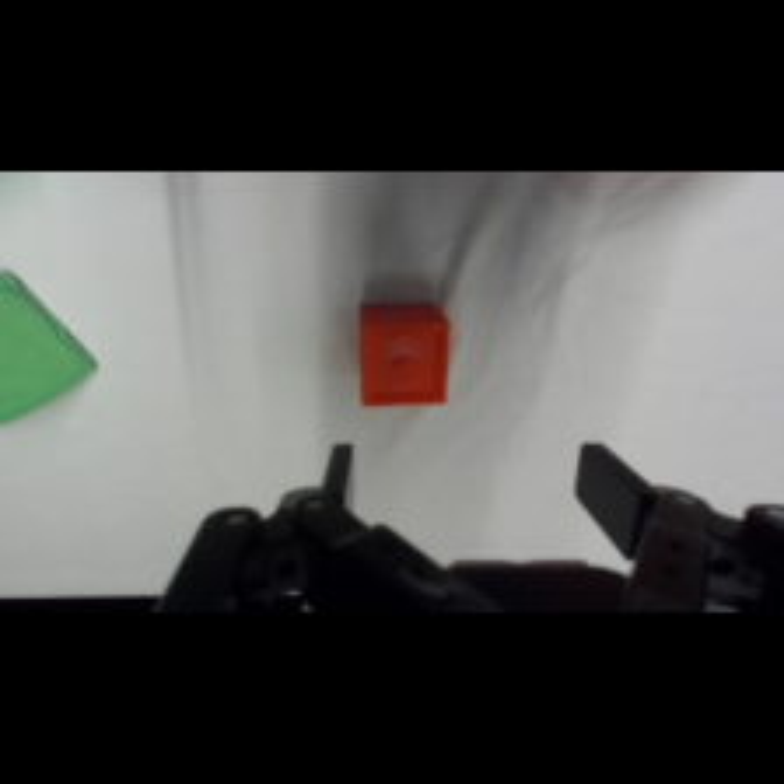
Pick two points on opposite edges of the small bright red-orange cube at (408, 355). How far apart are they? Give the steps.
Physical size ~ 5.3 cm
Edges: (362, 355), (446, 355)
Apparent size = 446 - 362 = 84 px
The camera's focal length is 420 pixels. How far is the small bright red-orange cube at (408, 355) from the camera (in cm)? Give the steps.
Depth = focal length * physical size / apparent size = 420 * 5.3 / 84 = 26.5 cm
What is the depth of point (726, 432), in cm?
36.1
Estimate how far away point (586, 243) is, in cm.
29.4
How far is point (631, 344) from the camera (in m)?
0.325
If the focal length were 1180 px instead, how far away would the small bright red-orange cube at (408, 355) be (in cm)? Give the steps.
Depth = focal length * physical size / apparent size = 1180 * 5.3 / 84 = 74.5 cm
